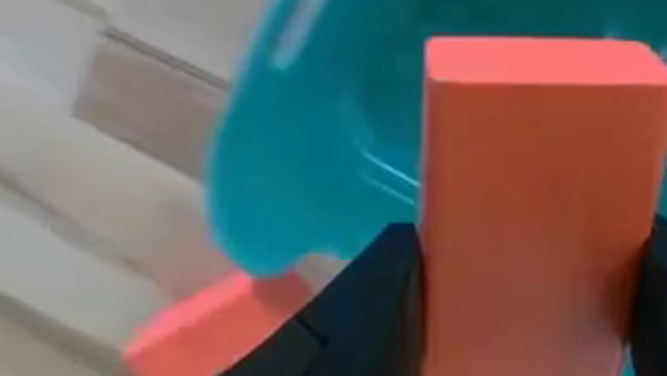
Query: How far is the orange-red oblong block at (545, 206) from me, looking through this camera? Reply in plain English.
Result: The orange-red oblong block at (545, 206) sits 0.086 metres from the camera.
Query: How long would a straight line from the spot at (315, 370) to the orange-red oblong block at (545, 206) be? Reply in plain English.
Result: As the crow flies, the spot at (315, 370) to the orange-red oblong block at (545, 206) is 0.035 metres.
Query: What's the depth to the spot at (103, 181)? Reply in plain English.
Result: The camera is separated from the spot at (103, 181) by 0.299 metres.
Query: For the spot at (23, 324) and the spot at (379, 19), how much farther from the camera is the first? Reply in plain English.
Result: Taking the spot at (379, 19) as the reference, the spot at (23, 324) is farther away by 0.092 metres.
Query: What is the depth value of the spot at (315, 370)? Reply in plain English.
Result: From the lens, the spot at (315, 370) is about 0.066 metres away.
